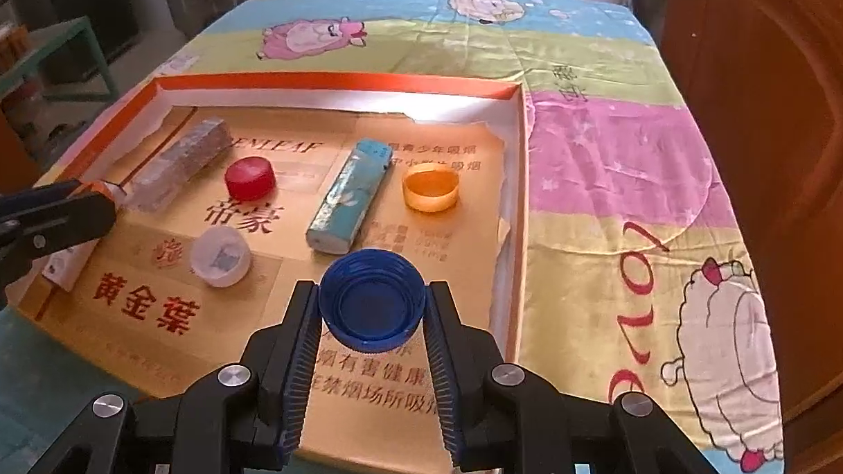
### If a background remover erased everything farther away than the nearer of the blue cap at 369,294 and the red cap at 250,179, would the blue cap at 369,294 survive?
yes

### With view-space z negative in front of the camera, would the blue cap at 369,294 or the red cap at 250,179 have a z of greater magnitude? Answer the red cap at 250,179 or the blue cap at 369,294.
the red cap

